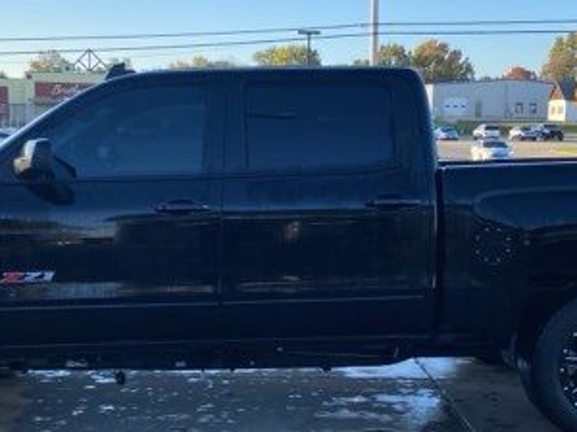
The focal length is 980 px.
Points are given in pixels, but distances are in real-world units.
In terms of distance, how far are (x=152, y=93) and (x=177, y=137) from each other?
0.89ft

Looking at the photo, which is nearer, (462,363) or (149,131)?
(149,131)

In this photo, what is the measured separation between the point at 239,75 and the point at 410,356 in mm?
1812

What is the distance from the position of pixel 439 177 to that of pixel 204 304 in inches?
55.9

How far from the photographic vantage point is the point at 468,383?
6.69 m

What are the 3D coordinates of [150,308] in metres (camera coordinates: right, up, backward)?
(-0.72, -0.48, -5.08)

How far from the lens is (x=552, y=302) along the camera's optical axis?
17.9 feet

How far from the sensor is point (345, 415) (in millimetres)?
5891

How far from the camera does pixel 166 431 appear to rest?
5594mm

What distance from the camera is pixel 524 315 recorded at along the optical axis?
18.1 ft

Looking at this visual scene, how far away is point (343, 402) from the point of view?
6192mm

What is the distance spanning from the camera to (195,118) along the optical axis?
5198 millimetres

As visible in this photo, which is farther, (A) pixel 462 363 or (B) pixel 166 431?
(A) pixel 462 363

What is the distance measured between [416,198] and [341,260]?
511mm

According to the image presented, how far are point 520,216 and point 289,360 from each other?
1455mm

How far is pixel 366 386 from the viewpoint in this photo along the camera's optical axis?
258 inches

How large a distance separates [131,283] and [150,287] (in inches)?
4.0

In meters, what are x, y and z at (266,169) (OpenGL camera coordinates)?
(-0.12, 0.24, -5.15)

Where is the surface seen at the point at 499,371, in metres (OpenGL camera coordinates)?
(1.52, -1.12, -7.03)

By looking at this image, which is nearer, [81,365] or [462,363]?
[81,365]

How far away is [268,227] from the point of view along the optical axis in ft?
16.7
